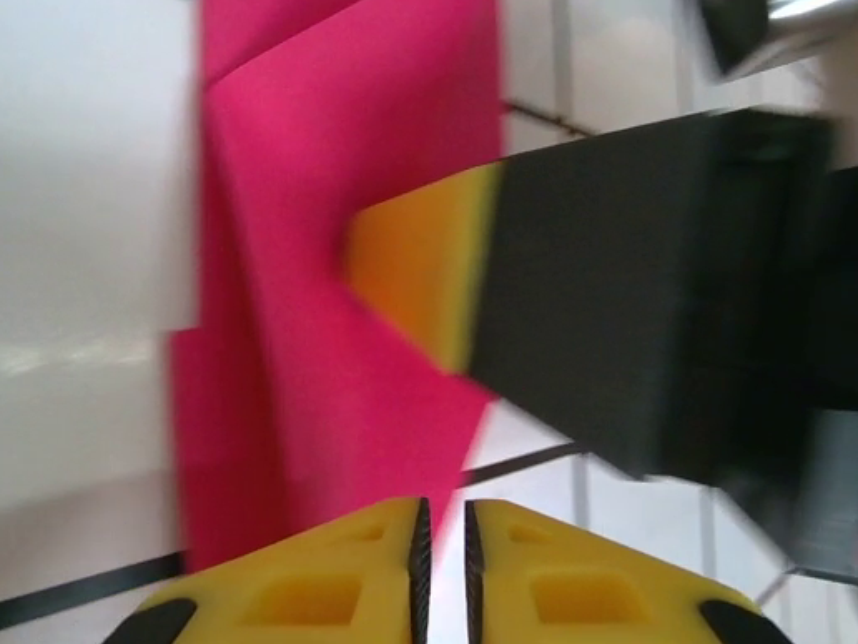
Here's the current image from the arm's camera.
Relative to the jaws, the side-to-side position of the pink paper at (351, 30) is 0.02 m left.
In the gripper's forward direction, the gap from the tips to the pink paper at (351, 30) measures 0.08 m.
